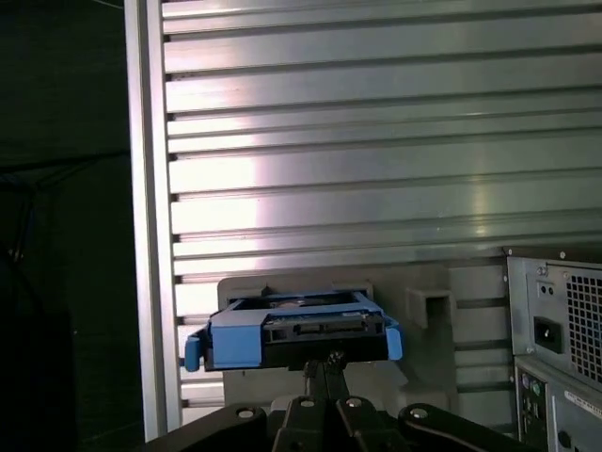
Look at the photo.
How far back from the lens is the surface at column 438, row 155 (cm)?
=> About 35.5 centimetres from the camera.
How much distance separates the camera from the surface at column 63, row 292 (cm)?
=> Roughly 115.2 centimetres.
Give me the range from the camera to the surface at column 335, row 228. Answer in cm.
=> 35.6 centimetres or so.
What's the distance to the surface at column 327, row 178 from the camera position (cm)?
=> Looks like 35.7 centimetres.
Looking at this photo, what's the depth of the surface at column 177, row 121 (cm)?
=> Its depth is about 36.2 centimetres.
